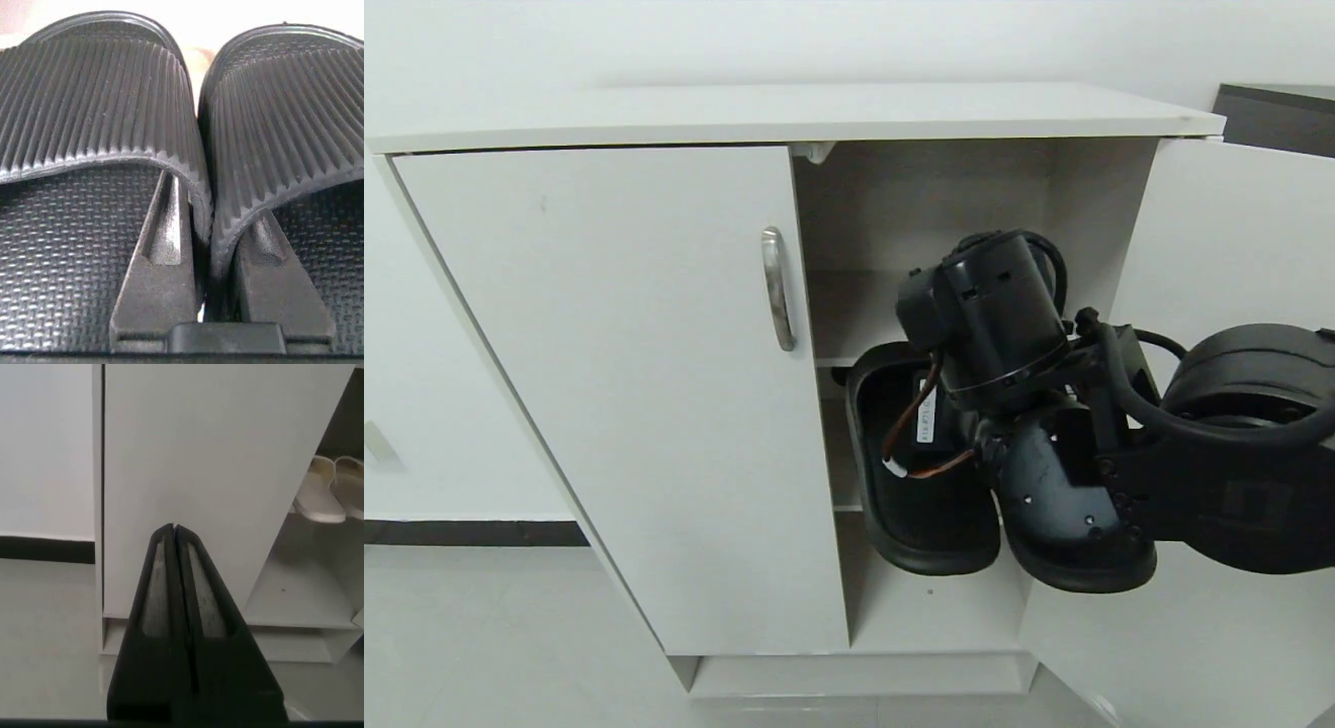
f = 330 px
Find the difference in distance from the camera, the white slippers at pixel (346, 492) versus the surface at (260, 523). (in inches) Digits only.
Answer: 4.6
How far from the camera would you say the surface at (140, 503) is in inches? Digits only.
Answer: 16.2
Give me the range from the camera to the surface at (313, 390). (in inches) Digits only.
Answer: 13.8
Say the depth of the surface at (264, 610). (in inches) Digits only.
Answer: 25.9
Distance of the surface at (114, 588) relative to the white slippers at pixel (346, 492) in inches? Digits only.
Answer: 16.1
